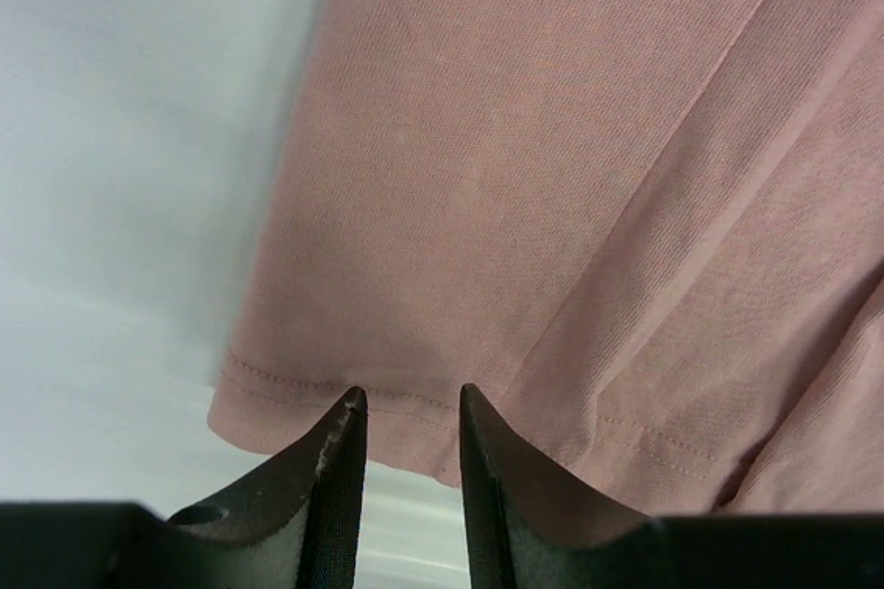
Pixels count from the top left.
To center the gripper on the cloth at <590, 183>, go left or right? Tell me briefly. Looks like right.
Along the gripper's forward direction, how far do the fingertips have left to the cloth at <590, 183>? Tell me briefly. Looks like 3.0 cm.
